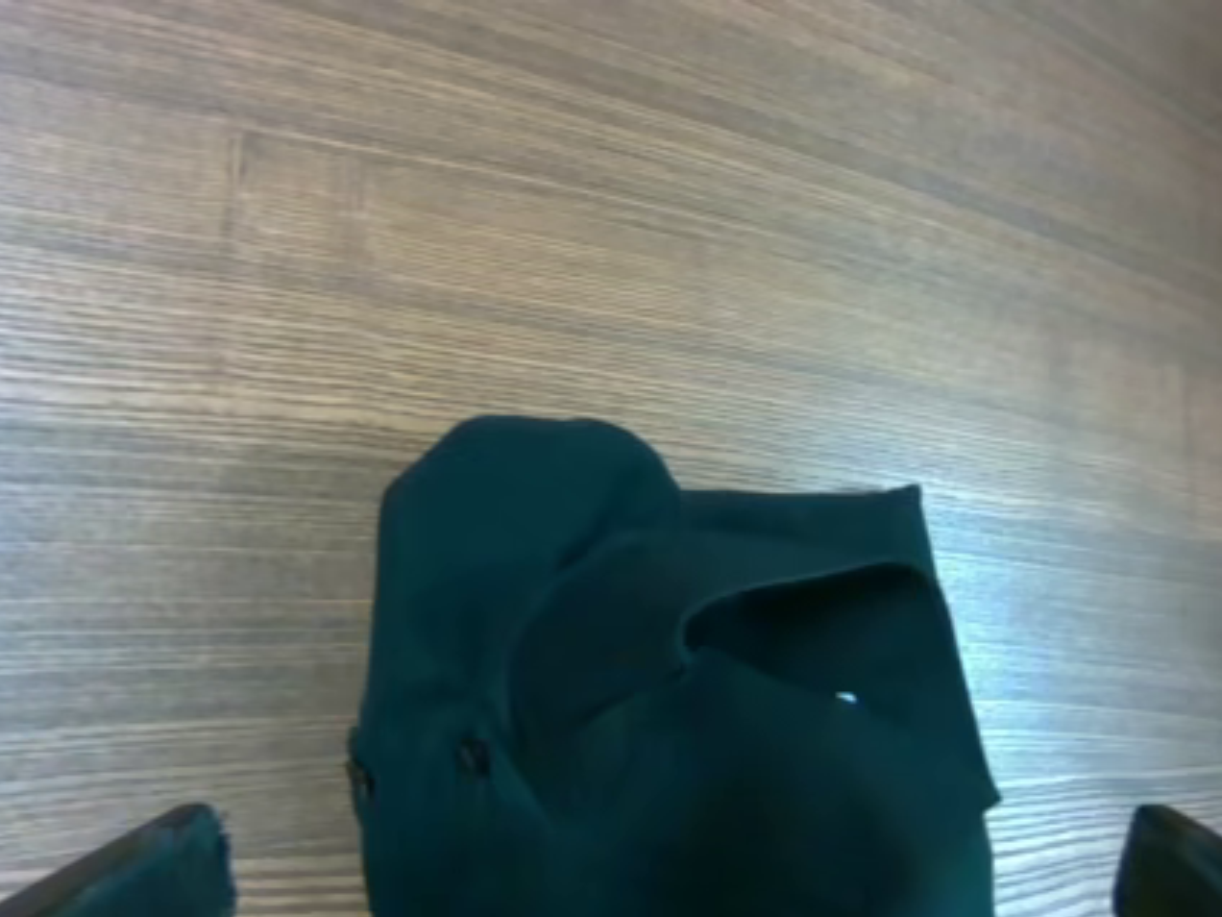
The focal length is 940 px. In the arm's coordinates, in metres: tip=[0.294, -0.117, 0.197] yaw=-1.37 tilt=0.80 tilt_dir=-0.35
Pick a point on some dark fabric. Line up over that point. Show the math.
Dark fabric: at (675, 791)
Spot straight below the gripper: (344, 759)
Gap right in the picture ≈ 0.104 m
Gap up in the picture ≈ -0.011 m
Picture right, in the arm's axes = (cos(yaw), sin(yaw)) = (cos(-1.37), sin(-1.37)) = (0.199, -0.980)
Picture up, in the arm's axes = (-sin(yaw), cos(yaw)) = (0.980, 0.199)
Move = gap right × picture right + gap up × picture up = 0.104 × (0.199, -0.980) + (-0.011) × (0.980, 0.199) = (0.010, -0.104) m
New position = tip + move = (0.294, -0.117) + (0.010, -0.104) = (0.304, -0.221) m
Length of the move = √(0.010² + (-0.104)²) = 0.104 m
Lined up already (within 0.02 m)? 0.104 ≥ 0.02, so no
